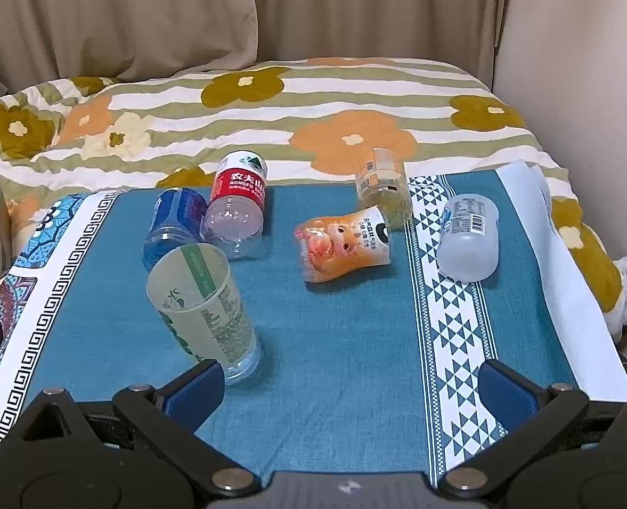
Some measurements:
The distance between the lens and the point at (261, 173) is 442 millimeters.
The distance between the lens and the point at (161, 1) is 1154 millimeters.
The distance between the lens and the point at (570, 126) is 875 millimeters.
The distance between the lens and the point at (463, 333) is 333 millimeters.
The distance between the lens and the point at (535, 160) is 736 millimeters.
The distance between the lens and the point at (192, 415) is 107 millimeters.
